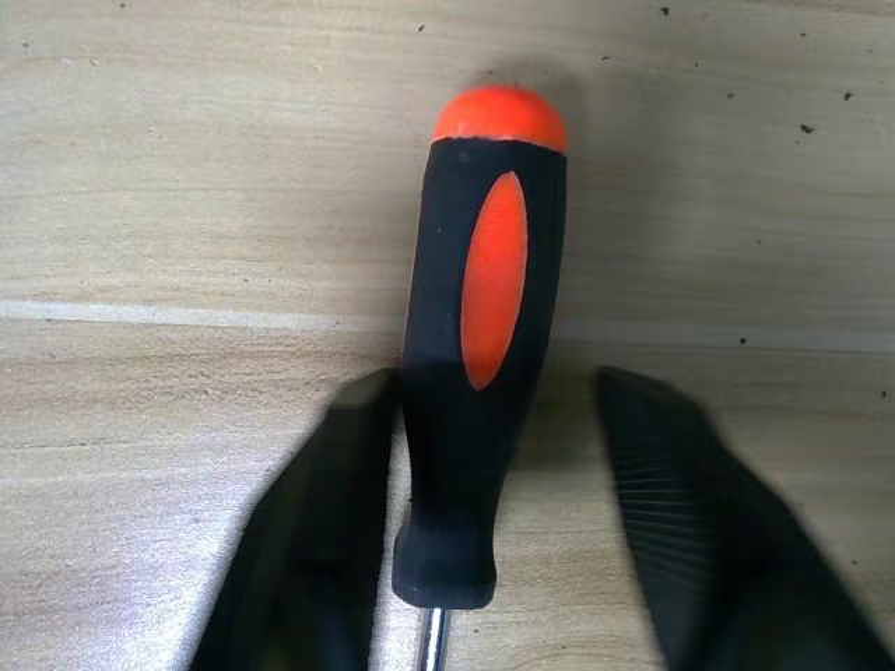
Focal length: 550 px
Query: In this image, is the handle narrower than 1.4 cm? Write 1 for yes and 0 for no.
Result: 0
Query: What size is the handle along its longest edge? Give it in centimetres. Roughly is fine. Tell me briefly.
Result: Probably 9 cm.
